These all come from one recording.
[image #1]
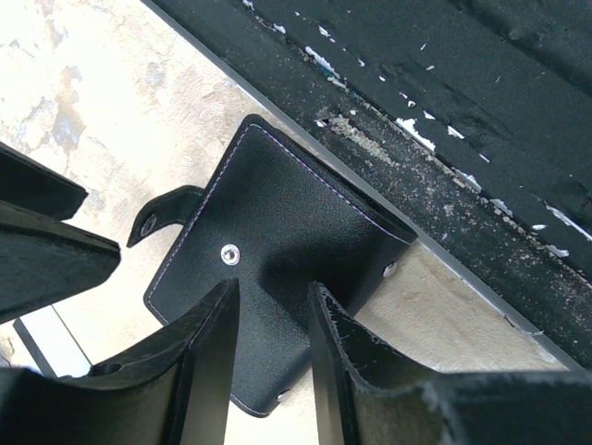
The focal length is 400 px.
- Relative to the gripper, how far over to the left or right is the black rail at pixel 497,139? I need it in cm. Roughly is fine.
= 7 to the right
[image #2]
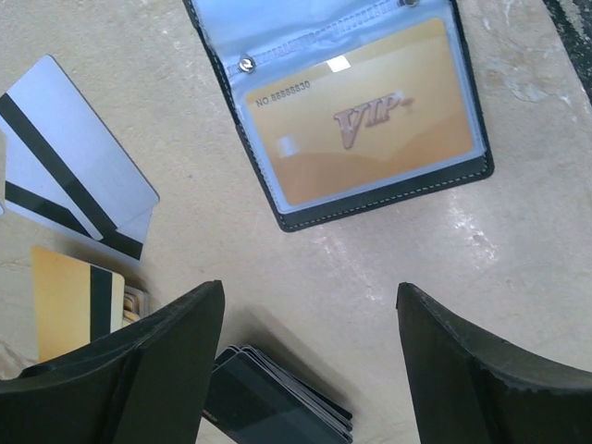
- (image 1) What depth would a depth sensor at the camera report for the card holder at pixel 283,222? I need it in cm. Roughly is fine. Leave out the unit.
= 15
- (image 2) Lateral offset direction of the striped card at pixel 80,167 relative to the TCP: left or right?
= left
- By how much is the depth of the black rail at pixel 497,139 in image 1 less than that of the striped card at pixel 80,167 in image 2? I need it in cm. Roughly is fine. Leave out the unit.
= 9
